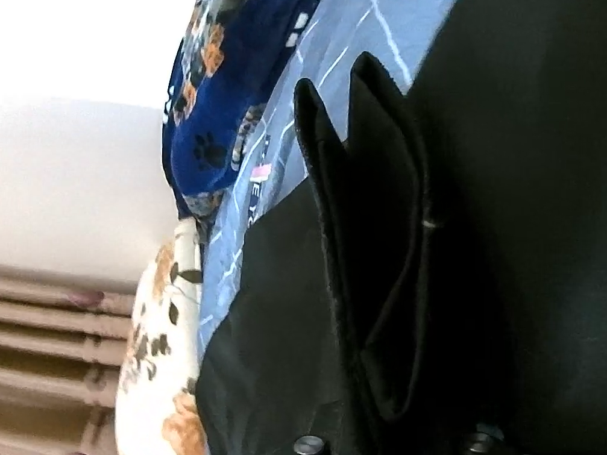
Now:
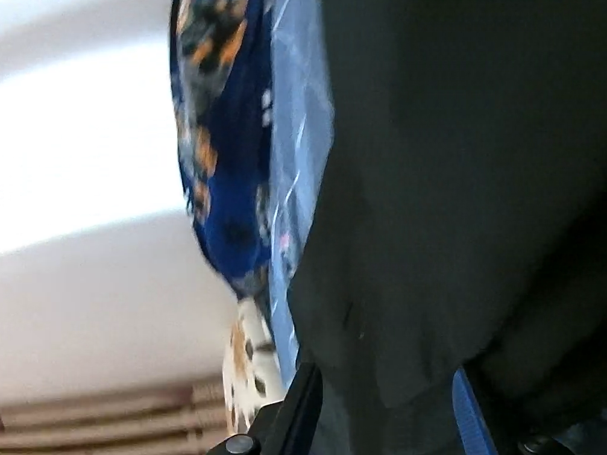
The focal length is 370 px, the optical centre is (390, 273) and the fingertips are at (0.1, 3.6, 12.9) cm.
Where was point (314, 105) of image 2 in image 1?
[364, 43]
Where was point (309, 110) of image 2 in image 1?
[354, 46]
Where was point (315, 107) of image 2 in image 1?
[365, 46]
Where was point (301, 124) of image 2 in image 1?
[337, 57]
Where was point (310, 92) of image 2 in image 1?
[364, 28]
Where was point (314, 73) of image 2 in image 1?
[383, 13]
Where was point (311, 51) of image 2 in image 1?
out of view
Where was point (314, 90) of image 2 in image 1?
[372, 29]
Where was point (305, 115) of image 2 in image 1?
[347, 49]
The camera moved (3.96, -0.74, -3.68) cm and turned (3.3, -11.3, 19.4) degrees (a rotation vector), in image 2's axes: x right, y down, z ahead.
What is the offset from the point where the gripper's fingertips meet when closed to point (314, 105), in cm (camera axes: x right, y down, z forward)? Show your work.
Same point in image 1: (364, 43)
Lens distortion: too large to triangulate
Depth by eye ≈ 26.1 cm
Right of the camera ≈ -5.9 cm
Down from the camera ≈ -13.1 cm
Offset = (right, down, depth) - fingertips = (-5.9, -13.1, 26.1) - (0.1, 3.6, 12.9) = (-6.0, -16.7, 13.2) cm
Would the fingertips close on that exact spot? no
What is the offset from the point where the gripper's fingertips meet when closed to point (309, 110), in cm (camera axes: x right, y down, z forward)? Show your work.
Same point in image 1: (354, 46)
Lens distortion: too large to triangulate
Depth by eye ≈ 27.8 cm
Right of the camera ≈ -6.6 cm
Down from the camera ≈ -13.4 cm
Offset = (right, down, depth) - fingertips = (-6.6, -13.4, 27.8) - (0.1, 3.6, 12.9) = (-6.7, -17.0, 14.9) cm
Would the fingertips close on that exact spot? no
